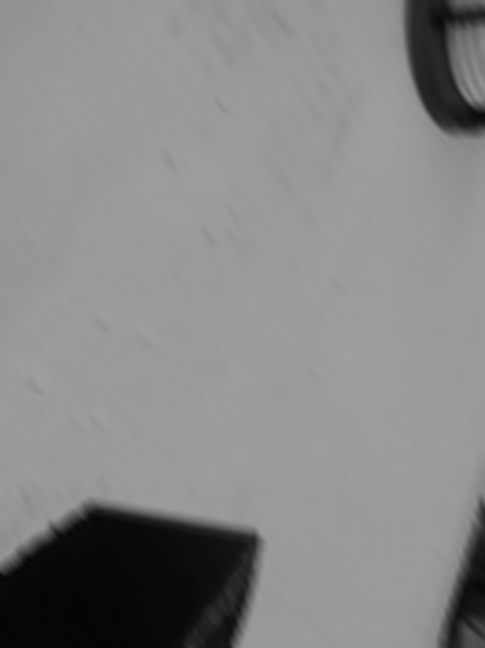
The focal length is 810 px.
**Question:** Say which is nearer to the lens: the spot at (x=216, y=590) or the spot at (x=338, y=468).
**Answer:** That would be the spot at (x=216, y=590).

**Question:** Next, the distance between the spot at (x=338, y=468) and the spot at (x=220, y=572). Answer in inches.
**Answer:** They're about 10.3 inches apart.

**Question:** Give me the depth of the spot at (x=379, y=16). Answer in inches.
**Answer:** It's roughly 13.4 inches from the lens.

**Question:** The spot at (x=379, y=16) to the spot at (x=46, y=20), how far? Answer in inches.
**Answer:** Somewhere around 7.3 inches.

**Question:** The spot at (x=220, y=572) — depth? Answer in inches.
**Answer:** 4.1 inches, roughly.

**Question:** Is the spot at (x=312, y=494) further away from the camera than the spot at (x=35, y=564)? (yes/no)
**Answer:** yes

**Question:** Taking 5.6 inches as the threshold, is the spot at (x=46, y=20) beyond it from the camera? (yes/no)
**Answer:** yes

